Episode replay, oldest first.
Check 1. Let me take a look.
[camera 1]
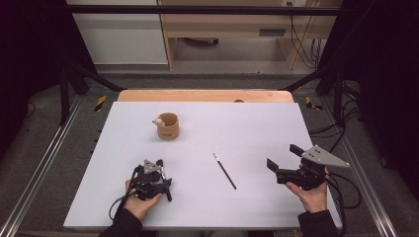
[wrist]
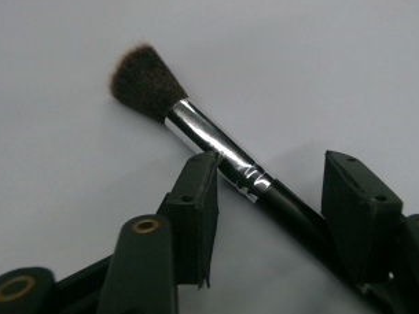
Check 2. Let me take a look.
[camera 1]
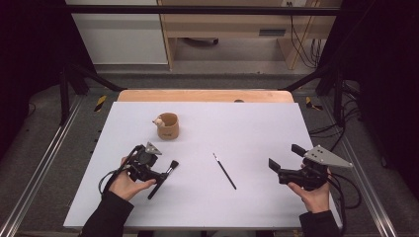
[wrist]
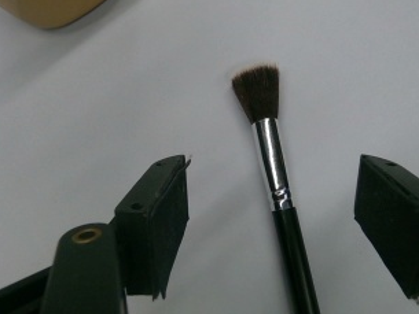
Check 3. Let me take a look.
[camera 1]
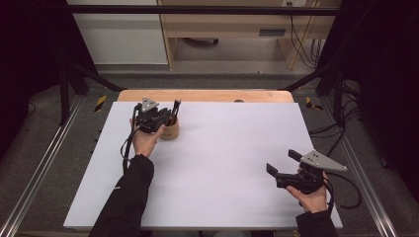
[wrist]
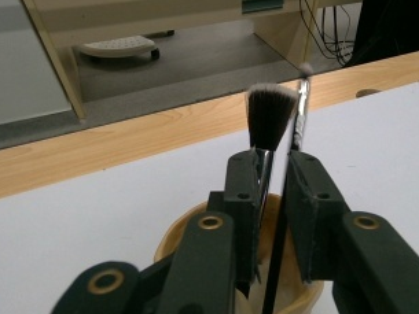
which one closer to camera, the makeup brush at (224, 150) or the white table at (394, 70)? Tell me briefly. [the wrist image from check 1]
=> The makeup brush is the nearer one.
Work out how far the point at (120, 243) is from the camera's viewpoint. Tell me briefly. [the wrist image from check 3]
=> 23 cm, roughly.
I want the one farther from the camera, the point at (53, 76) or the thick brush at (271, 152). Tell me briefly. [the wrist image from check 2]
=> The point at (53, 76) is the farther one.
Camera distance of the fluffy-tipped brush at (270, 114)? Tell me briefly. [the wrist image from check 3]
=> Maybe 13 cm.
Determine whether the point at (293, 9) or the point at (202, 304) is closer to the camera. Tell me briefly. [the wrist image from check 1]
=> The point at (202, 304) is closest.
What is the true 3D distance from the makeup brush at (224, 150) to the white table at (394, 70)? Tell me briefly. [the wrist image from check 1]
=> Looks like 10 cm.
